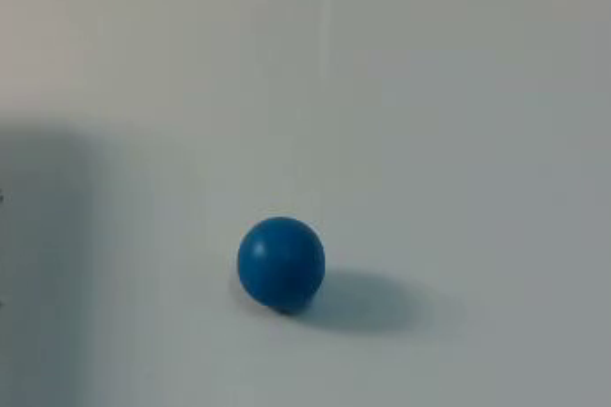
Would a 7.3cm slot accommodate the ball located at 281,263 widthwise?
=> yes
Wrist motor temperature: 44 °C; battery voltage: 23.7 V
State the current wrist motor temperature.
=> The wrist motor temperature is 44 °C.
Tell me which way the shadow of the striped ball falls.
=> The ball isn't striped but plain blue, and its shadow falls to the right.
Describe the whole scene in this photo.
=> A smooth blue ball rests on a plain, pale grey surface, with a soft shadow stretching to its right. A blurry darker area runs along the left edge of the view. The rest of the surface looks empty.
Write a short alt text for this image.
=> A single round, blue object casts a shadow on a plain pale surface.
